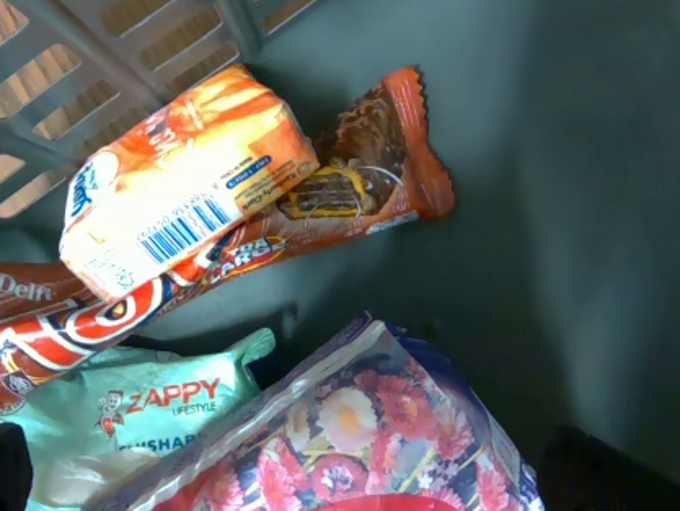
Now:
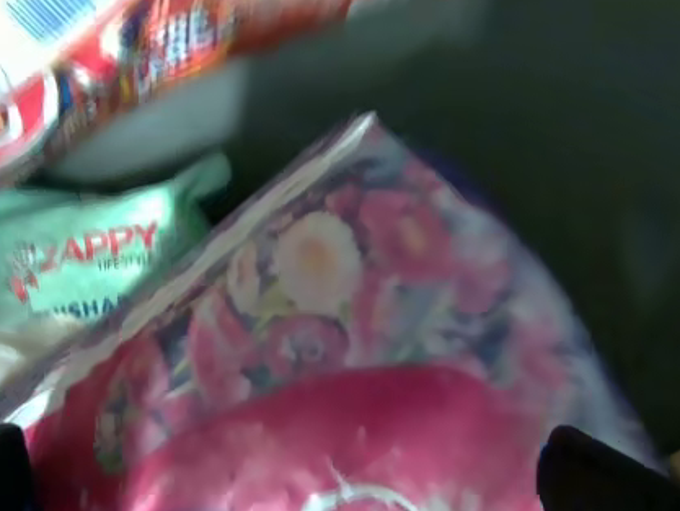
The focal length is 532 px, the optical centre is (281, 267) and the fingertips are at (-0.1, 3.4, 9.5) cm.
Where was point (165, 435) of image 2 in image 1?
out of view
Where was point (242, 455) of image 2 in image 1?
out of view
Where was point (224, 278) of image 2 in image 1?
[283, 427]
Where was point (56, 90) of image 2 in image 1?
[161, 288]
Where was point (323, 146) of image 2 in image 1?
[349, 338]
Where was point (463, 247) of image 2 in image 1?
[442, 416]
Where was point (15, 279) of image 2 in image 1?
[105, 418]
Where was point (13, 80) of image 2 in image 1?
[135, 283]
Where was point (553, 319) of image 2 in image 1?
[507, 468]
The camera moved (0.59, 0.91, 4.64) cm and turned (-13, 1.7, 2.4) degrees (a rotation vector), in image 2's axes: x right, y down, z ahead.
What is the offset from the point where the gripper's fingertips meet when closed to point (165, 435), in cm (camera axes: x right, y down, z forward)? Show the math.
In image 1: out of view, so can't triangulate
Estimated depth ≈ 8.1 cm
Right of the camera = (x − centre x) × depth / focal length = (165 − 281) × 8.1 / 532 = -1.8 cm
Down from the camera = (y − centre y) × depth / focal length = (435 − 267) × 8.1 / 532 = 2.6 cm
Offset = (right, down, depth) − fingertips = (-1.8, 2.6, 8.1) − (-0.1, 3.4, 9.5) = (-1.7, -0.8, -1.4) cm
Between the fingers? maybe
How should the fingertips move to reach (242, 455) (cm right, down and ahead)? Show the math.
In image 1: out of view, so can't triangulate
Estimated depth ≈ 7.9 cm
Right of the camera = (x − centre x) × depth / focal length = (242 − 281) × 7.9 / 532 = -0.6 cm
Down from the camera = (y − centre y) × depth / focal length = (455 − 267) × 7.9 / 532 = 2.8 cm
Offset = (right, down, depth) − fingertips = (-0.6, 2.8, 7.9) − (-0.1, 3.4, 9.5) = (-0.5, -0.6, -1.6) cm
Between the fingers? maybe
